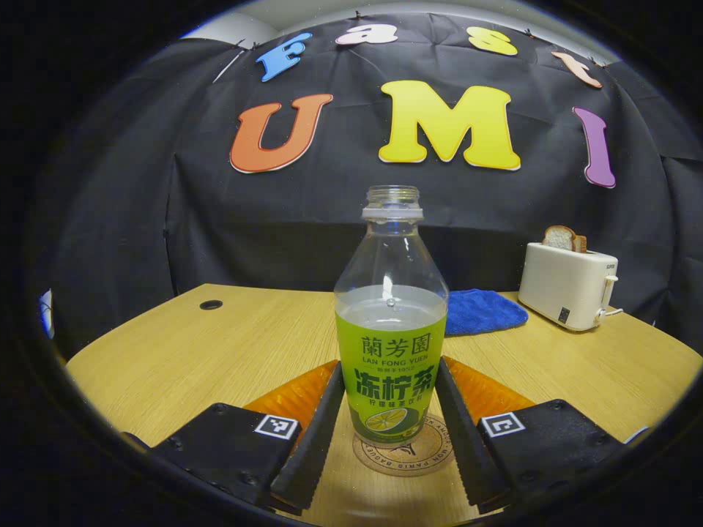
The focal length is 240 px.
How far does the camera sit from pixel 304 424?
74 mm

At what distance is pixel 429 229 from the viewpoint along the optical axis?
43.6cm

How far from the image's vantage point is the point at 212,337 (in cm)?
30.2

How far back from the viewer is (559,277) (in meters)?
0.280

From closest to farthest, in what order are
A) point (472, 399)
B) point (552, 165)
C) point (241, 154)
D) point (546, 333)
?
1. point (472, 399)
2. point (546, 333)
3. point (552, 165)
4. point (241, 154)

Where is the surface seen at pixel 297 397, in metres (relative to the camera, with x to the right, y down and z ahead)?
(-0.030, 0.075, 0.098)

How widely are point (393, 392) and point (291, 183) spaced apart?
51.3 centimetres

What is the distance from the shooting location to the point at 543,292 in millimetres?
320

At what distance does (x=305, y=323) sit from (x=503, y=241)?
43.1 centimetres

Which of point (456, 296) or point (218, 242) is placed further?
point (218, 242)

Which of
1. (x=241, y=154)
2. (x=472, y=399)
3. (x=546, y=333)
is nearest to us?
(x=472, y=399)

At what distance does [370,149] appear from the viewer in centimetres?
45.4

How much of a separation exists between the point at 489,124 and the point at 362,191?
354 millimetres

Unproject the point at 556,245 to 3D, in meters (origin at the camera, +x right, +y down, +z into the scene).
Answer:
(0.384, -0.043, 0.317)

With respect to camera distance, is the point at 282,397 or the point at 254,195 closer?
the point at 282,397

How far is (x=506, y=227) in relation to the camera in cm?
40.8

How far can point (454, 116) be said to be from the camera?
0.392 m

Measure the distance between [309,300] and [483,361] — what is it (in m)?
0.354

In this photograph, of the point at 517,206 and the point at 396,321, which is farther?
the point at 517,206

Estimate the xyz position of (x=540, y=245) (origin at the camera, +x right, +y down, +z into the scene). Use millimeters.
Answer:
(358, -43, 340)

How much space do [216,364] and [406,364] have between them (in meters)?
0.261

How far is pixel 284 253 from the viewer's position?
1.752 ft

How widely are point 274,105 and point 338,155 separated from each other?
1.041ft
